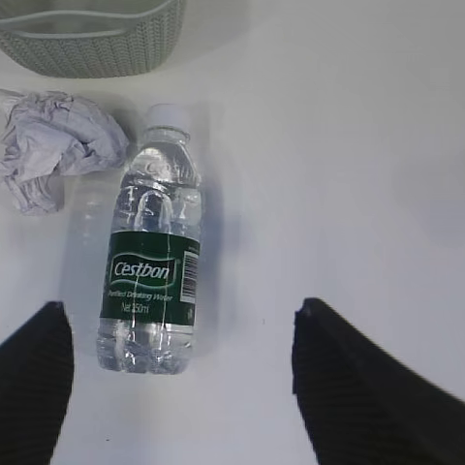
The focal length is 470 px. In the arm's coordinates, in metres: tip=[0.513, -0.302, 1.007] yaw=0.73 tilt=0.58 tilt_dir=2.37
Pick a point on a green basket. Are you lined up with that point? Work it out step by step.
Green basket: pixel (77, 40)
Where the gripper would land: (188, 297)
Offset right in the image ≈ -0.068 m
Offset up in the image ≈ 0.162 m
Image right, in the arm's axes = (cos(yaw), sin(yaw)) = (cos(0.73), sin(0.73)) = (0.745, 0.667)
Image up, in the arm's axes = (-sin(yaw), cos(yaw)) = (-0.667, 0.745)
Move = offset right × image right + offset up × image up = -0.068 × (0.745, 0.667) + 0.162 × (-0.667, 0.745) = (-0.159, 0.075) m
Target = tip + move = (0.513, -0.302) + (-0.159, 0.075) = (0.354, -0.227) m
Length of the move = √((-0.159)² + 0.075²) = 0.176 m
Lined up (within 0.02 m)? 0.176 ≥ 0.02, so no
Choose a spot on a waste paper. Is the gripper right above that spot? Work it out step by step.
Waste paper: pixel (57, 145)
Where the gripper would land: (188, 297)
Offset right in the image ≈ -0.086 m
Offset up in the image ≈ 0.099 m
Image right, in the arm's axes = (cos(yaw), sin(yaw)) = (cos(0.73), sin(0.73)) = (0.745, 0.667)
Image up, in the arm's axes = (-sin(yaw), cos(yaw)) = (-0.667, 0.745)
Move = offset right × image right + offset up × image up = -0.086 × (0.745, 0.667) + 0.099 × (-0.667, 0.745) = (-0.130, 0.016) m
Target = tip + move = (0.513, -0.302) + (-0.130, 0.016) = (0.383, -0.286) m
Length of the move = √((-0.130)² + 0.016²) = 0.131 m
Lined up (within 0.02 m)? 0.131 ≥ 0.02, so no
